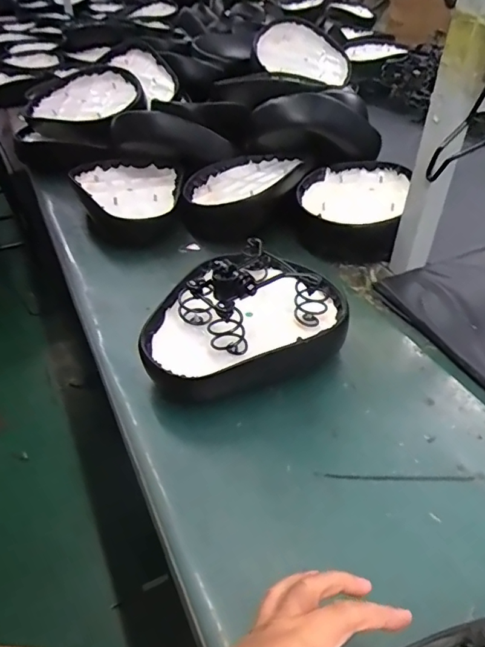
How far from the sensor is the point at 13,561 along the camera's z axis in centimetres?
129.8

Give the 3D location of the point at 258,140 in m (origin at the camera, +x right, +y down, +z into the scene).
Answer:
(0.031, -0.353, 0.926)

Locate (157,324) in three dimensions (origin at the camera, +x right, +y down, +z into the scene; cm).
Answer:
(-10.8, 0.1, 61.0)

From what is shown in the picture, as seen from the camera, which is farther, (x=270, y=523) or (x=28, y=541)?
(x=28, y=541)

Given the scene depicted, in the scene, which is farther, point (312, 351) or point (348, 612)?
point (312, 351)

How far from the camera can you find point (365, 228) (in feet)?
2.62

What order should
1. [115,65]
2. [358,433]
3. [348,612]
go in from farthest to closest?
[115,65] > [358,433] > [348,612]

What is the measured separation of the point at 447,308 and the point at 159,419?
437 millimetres

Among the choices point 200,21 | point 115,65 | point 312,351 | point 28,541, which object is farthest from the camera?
point 200,21

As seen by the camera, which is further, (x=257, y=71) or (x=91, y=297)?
(x=257, y=71)

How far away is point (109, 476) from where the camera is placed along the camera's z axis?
54.73 inches

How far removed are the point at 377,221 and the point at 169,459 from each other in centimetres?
50.8

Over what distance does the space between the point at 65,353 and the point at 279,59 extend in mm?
1124

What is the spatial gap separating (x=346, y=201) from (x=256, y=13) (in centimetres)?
111.2

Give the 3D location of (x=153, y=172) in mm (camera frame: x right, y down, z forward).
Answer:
(-183, -314, 993)

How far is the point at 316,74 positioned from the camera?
128.6cm

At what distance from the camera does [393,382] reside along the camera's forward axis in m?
0.63

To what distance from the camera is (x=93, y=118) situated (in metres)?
1.10

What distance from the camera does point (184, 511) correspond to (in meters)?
0.49

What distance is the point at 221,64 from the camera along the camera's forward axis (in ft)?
4.11

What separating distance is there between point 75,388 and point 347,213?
112.0 cm

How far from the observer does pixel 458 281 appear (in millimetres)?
752

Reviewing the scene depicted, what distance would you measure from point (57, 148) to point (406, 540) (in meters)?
1.10
